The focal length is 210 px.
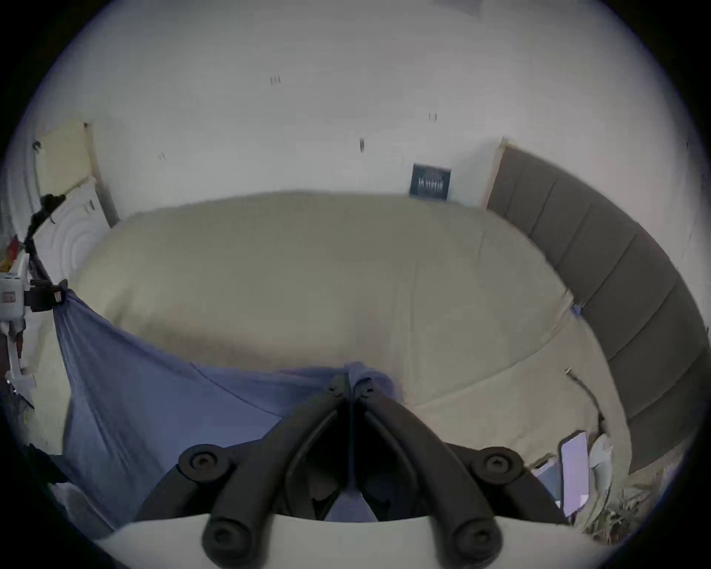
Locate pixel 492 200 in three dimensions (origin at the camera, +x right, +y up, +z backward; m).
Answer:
(0.593, 0.367, -0.739)

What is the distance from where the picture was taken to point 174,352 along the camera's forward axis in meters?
0.272

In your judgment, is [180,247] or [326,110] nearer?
[180,247]

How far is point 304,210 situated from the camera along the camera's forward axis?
27.31 inches

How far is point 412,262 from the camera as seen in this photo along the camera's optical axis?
1.577ft

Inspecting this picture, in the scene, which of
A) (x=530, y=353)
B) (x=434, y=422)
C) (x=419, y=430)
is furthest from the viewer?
(x=530, y=353)

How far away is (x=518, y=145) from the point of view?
64.8 centimetres

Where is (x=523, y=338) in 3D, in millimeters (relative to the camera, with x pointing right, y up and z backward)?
(329, -105, -319)

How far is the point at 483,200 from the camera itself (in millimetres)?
831

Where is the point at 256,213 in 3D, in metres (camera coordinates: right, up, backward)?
(-0.360, 0.261, -0.683)

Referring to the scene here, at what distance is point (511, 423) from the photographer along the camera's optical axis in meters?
0.218

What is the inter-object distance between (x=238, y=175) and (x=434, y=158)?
854 millimetres

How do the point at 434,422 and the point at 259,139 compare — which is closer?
the point at 434,422

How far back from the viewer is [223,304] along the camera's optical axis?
362 mm

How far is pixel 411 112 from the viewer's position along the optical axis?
2.033ft

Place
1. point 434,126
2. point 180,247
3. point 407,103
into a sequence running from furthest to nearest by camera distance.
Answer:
1. point 434,126
2. point 407,103
3. point 180,247

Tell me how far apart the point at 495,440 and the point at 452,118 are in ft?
3.321

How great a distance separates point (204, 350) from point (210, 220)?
1.940ft

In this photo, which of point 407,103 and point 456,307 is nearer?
point 456,307

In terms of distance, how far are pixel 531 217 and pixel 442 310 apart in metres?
0.531

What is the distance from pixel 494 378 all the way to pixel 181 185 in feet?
4.428

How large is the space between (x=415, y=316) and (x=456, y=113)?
846 mm

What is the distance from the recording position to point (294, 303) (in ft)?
1.239
